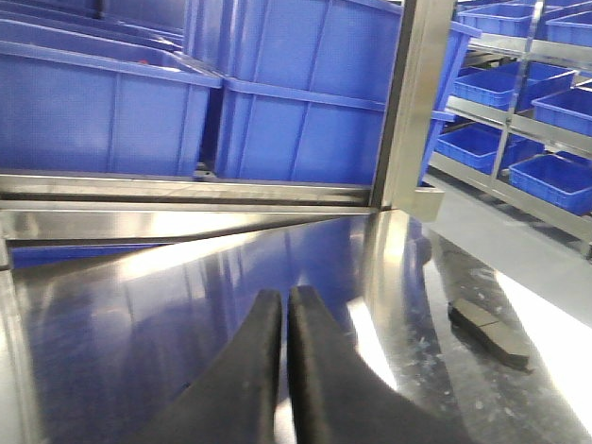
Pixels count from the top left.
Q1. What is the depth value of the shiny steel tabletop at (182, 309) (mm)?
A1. Its depth is about 512 millimeters.

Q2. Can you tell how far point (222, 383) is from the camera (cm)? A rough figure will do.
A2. I'd estimate 8 centimeters.

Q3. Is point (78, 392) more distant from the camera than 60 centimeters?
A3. no

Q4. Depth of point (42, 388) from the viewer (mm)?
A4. It's roughly 400 millimeters from the lens.

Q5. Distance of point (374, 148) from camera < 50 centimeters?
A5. no

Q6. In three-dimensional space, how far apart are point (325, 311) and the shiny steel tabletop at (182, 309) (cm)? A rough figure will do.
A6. Best guess: 44 centimeters.

